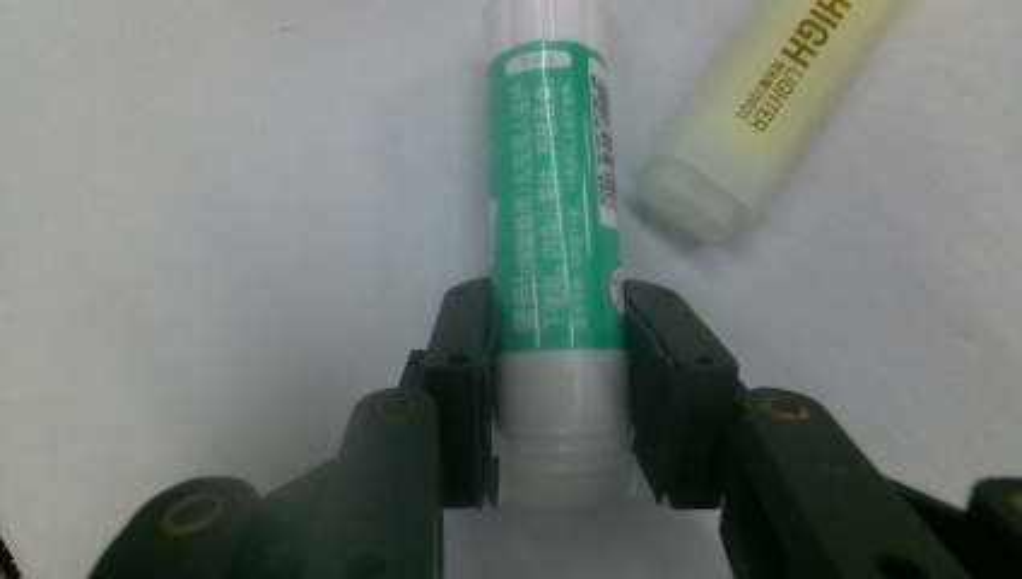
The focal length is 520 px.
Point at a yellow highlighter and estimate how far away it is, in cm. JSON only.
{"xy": [758, 109], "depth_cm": 10.7}
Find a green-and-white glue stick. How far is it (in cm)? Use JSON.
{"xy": [555, 276], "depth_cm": 8.2}
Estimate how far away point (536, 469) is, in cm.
8.1
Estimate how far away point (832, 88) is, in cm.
11.0
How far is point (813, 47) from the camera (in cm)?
10.9
